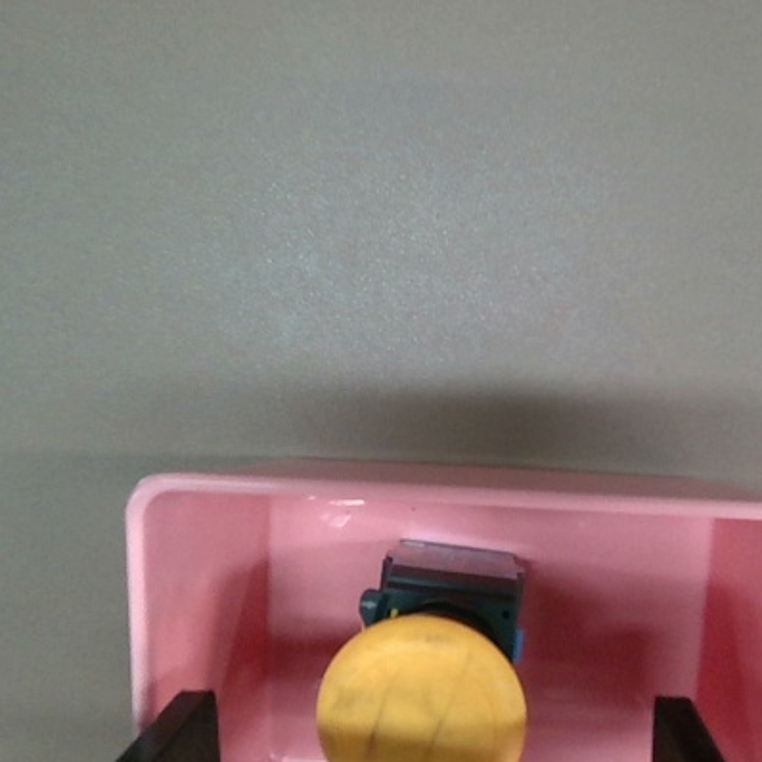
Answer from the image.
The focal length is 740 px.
What's the fingertip-to-target distance if the target is the yellow button seen at (424,722)? Roughly 33 millimetres
